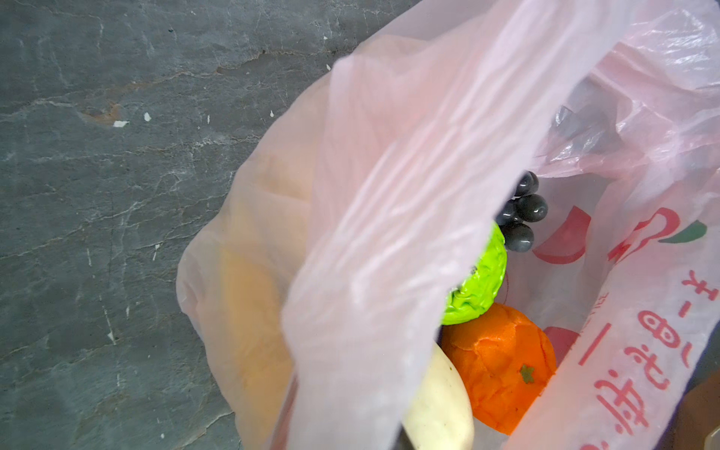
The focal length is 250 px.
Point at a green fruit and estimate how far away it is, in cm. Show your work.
Location: (471, 299)
Edges: (455, 324), (504, 244)
Size in pixels = √((504 - 455)² + (324 - 244)²) = 94 px
Physical size ≈ 4.7 cm
Distance = focal length × physical size / size in pixels = 250 × 4.7 / 94 = 12.5 cm
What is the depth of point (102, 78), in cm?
15.3
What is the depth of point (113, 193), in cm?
14.3
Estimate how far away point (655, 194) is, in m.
0.164
